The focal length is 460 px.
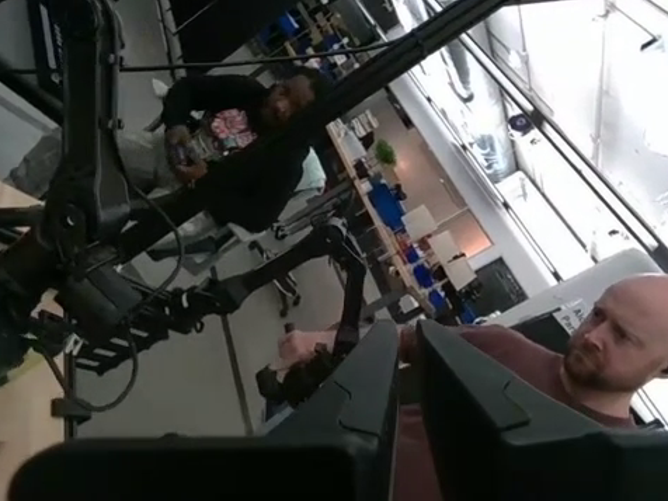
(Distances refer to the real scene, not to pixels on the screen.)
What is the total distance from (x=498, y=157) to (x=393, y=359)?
5.432 metres

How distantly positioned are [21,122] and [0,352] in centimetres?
210.0

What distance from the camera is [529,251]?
15.696ft

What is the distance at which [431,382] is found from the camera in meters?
0.089

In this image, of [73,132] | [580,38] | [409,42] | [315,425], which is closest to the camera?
[315,425]

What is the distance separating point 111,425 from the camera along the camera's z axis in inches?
68.65

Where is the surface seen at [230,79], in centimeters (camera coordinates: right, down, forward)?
(-40.0, -66.8, 180.2)

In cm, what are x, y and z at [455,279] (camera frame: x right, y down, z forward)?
(103.3, 25.1, 380.8)

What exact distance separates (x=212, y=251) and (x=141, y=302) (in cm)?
153.7

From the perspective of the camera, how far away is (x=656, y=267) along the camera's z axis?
2480 mm

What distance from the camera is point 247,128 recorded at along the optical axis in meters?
1.754

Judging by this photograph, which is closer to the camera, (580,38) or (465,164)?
(580,38)

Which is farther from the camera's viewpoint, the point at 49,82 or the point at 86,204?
the point at 49,82

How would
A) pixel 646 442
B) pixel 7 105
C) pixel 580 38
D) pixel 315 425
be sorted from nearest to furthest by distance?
pixel 646 442 → pixel 315 425 → pixel 7 105 → pixel 580 38

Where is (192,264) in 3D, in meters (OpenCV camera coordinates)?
(-0.629, 0.064, 2.072)

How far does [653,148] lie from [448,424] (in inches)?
127.83

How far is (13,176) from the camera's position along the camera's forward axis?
1.624 metres

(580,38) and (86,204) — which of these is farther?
(580,38)

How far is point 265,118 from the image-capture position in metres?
1.648

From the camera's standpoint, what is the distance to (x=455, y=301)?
3825 millimetres

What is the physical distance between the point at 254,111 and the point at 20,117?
1.239m

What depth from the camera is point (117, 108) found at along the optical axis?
470mm

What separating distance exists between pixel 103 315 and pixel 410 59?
500 mm
